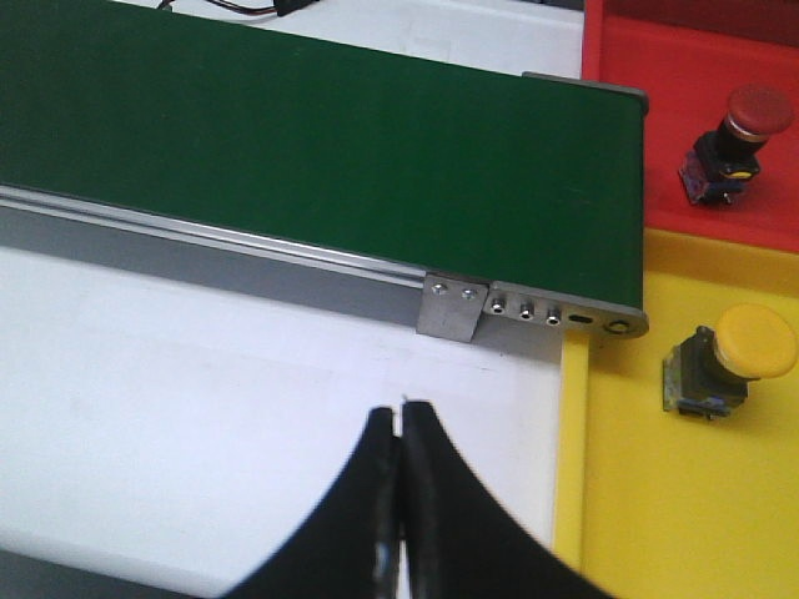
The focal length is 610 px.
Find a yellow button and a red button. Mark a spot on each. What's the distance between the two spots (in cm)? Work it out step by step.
Yellow button: at (755, 342), depth ~ 29.4 cm
Red button: at (762, 111), depth ~ 36.7 cm
Offset across the image ~ 13.8 cm
Depth offset = 36.7 - 29.4 = 7.3 cm
Total distance = sqrt(offset across the image**2 + depth offset**2) = sqrt(13.8**2 + 7.3**2) = 15.6 cm
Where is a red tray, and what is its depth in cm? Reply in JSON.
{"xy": [653, 46], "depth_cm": 50.8}
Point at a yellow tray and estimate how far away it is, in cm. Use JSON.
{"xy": [678, 506], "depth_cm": 32.7}
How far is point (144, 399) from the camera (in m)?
0.344
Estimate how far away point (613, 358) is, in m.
0.368
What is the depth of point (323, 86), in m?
0.372
